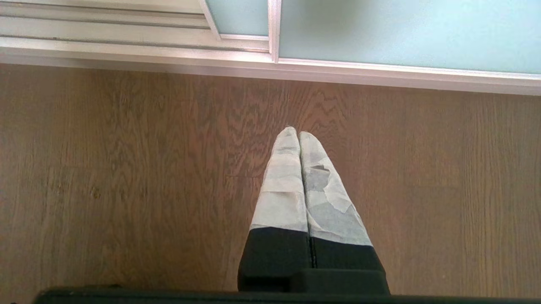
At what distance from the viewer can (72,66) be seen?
1.961ft

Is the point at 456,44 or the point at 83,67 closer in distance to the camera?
the point at 456,44

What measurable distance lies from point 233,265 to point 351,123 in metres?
0.409

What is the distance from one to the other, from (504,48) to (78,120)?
85.9 cm

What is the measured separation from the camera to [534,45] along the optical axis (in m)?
0.451

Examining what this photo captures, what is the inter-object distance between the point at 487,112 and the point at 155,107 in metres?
0.761

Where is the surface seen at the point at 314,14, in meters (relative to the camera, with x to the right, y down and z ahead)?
(0.065, -0.201, 0.390)

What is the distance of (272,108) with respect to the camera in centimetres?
60.0

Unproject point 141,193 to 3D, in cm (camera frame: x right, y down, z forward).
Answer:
(-28.1, 8.9, 58.9)

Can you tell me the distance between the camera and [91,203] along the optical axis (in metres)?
0.587

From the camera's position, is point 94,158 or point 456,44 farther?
point 94,158

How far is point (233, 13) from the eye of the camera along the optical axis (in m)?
0.454

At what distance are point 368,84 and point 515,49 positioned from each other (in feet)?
0.849

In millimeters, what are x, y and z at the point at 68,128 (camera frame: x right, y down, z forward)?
(-450, -54, 595)

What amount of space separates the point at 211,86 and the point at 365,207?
43.4cm

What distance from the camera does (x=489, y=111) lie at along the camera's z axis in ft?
2.019

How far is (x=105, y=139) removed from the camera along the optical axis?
1.950 feet

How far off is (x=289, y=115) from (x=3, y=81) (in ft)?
2.118

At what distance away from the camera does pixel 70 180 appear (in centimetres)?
58.9

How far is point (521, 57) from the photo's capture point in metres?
0.493
